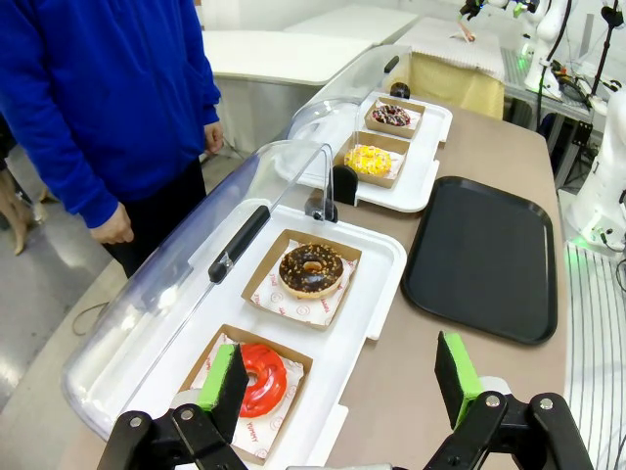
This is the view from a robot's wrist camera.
Q: Which is further off, the point at 243,268 or the point at 317,49?
A: the point at 317,49
Q: Need the farther of the point at 546,275 and the point at 444,353 from the camera.
A: the point at 546,275
Q: What's the depth to the point at 343,279? Roughly is fine.
A: about 0.52 meters
Q: I need the actual distance from the point at 517,431 to the point at 223,435, not the on-screen one. Roughly is fine.
A: about 0.09 meters
Q: Based on this photo, what's the distance between the point at 546,275 and the point at 444,353? Roughly is fine.
A: about 0.55 meters
Q: How much is the distance from the point at 317,49 to the point at 343,279? Roughly is fine.
A: about 1.14 meters
Q: Estimate how far from the lens the point at 517,431 is. Roughly is fine.
A: about 0.08 meters
Q: 0.07 meters: is the point at 223,435 farther than that from the camera? (yes/no)
A: yes
